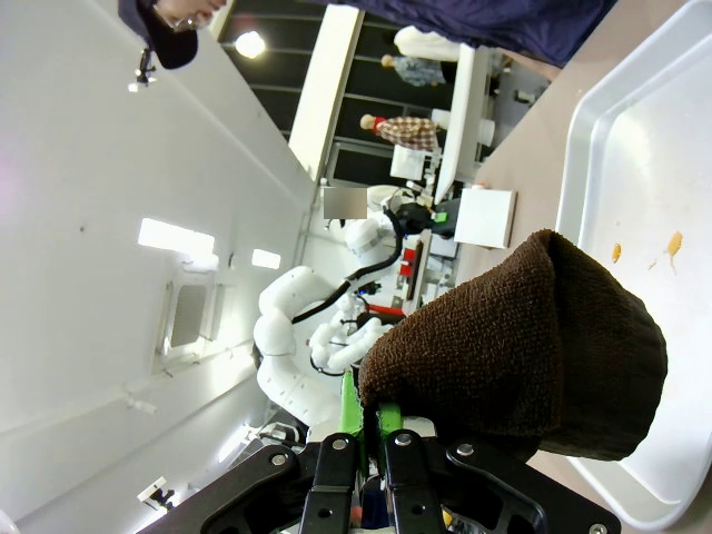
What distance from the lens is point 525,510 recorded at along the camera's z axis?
74mm

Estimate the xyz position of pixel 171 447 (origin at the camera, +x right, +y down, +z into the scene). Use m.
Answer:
(-1.593, 1.492, 3.061)

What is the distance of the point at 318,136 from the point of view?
205.91 inches

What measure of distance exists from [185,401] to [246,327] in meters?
1.350

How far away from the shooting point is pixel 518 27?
0.538 m

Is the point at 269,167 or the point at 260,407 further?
the point at 260,407

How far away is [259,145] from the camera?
382.9 cm

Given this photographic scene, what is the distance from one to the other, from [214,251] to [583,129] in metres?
3.334

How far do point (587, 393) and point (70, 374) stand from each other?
241.6cm

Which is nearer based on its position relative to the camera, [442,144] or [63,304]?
[63,304]

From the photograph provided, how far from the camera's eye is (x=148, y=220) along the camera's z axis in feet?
7.814

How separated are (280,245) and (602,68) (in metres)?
4.937

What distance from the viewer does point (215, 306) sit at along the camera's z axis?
11.801ft

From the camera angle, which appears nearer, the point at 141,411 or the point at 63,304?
the point at 63,304

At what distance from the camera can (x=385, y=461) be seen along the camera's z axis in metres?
0.093

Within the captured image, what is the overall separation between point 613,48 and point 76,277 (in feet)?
7.563

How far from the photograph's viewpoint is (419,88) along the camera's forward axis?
5.297 metres

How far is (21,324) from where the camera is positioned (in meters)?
1.428

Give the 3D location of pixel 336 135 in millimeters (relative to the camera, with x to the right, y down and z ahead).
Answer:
(-282, -2015, 5633)

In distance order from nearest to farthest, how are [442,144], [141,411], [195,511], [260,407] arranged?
1. [195,511]
2. [141,411]
3. [442,144]
4. [260,407]

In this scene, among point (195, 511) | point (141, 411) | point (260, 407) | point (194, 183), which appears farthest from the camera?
point (260, 407)

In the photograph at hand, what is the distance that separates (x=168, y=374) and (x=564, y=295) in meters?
3.293

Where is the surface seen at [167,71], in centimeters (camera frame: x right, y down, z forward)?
(-117.7, -126.9, 213.4)
